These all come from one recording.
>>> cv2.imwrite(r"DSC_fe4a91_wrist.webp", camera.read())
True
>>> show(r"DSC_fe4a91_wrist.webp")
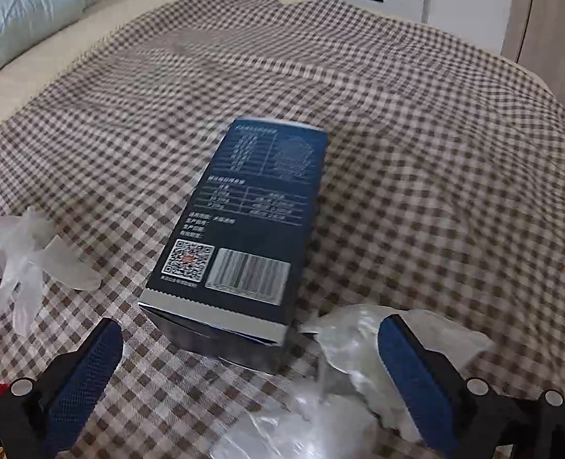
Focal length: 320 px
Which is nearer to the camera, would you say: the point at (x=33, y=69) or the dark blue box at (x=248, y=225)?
dark blue box at (x=248, y=225)

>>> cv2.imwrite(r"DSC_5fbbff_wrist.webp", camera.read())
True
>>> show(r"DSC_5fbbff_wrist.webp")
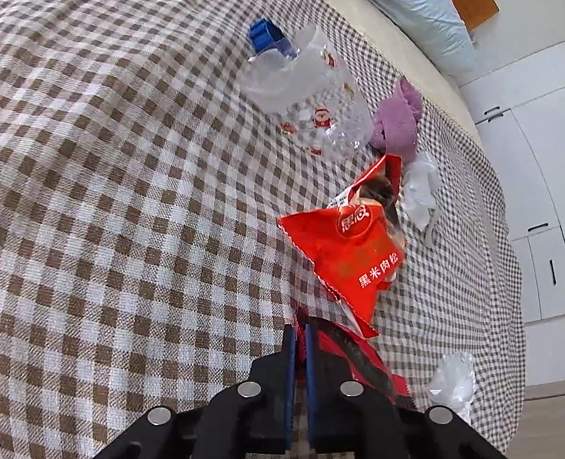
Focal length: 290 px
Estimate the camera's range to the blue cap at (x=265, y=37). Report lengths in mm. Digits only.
197

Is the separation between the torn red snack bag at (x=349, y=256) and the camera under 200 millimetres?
Yes.

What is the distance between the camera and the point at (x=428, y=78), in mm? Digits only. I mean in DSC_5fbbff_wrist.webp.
706

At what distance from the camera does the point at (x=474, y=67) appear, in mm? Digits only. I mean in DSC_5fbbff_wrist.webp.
890

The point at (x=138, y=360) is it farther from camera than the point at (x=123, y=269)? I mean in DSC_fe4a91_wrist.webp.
No.

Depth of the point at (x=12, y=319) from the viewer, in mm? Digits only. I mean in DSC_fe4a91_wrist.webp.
161

